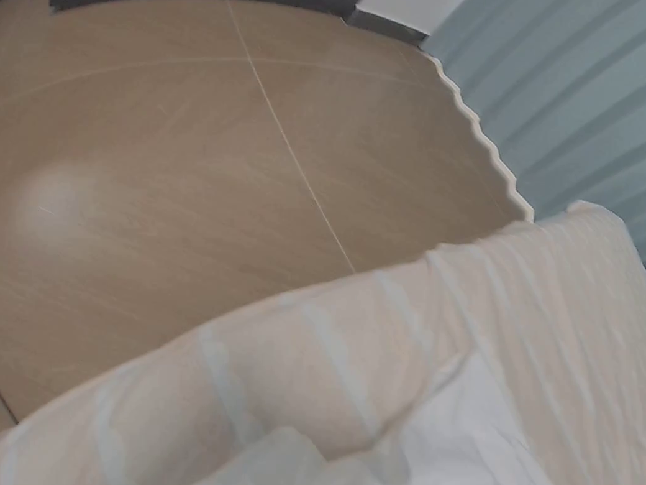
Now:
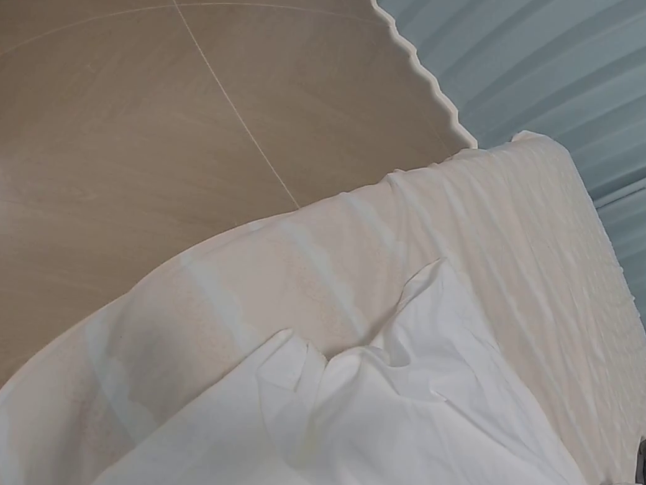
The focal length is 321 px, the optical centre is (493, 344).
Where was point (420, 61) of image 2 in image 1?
[481, 129]
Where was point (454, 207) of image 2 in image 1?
[494, 288]
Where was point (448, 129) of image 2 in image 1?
[505, 196]
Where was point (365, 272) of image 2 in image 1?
[384, 363]
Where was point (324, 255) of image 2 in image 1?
[342, 343]
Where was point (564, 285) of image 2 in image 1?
[611, 367]
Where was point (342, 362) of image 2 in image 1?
[342, 466]
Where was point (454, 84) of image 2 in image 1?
[513, 151]
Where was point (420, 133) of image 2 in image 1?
[478, 200]
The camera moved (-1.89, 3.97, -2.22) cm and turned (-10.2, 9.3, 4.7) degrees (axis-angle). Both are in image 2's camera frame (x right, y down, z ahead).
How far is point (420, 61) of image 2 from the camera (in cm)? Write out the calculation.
Same point in image 1: (481, 129)
Lens distortion: too large to triangulate
Depth by eye ≈ 120.2 cm
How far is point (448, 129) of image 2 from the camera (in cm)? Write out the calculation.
Same point in image 1: (505, 196)
Lens distortion: too large to triangulate
Depth by eye ≈ 128.3 cm
